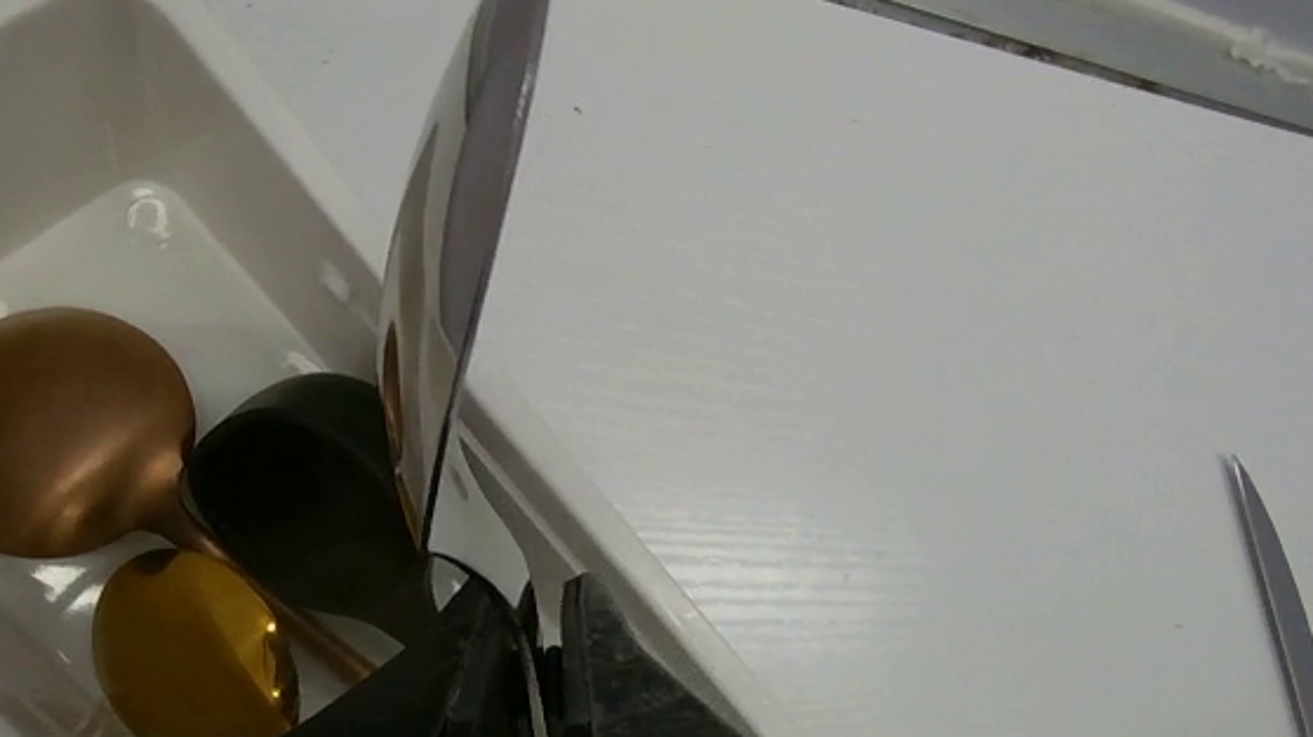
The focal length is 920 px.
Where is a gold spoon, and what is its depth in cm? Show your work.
Position in the image: (191, 641)
Edge pixels: (92, 647), (288, 647)
Apparent size = 288 - 92 = 196 px
True size ≈ 3.6 cm
Depth = focal length * true size / apparent size = 920 * 3.6 / 196 = 16.9 cm
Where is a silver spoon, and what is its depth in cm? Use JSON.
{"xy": [460, 236], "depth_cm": 10.5}
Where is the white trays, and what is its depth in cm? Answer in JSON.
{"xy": [104, 36], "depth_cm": 14.4}
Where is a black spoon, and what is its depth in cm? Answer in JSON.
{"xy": [302, 495], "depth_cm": 16.5}
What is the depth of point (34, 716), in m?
0.155
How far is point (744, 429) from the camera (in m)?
0.246
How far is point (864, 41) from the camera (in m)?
0.275
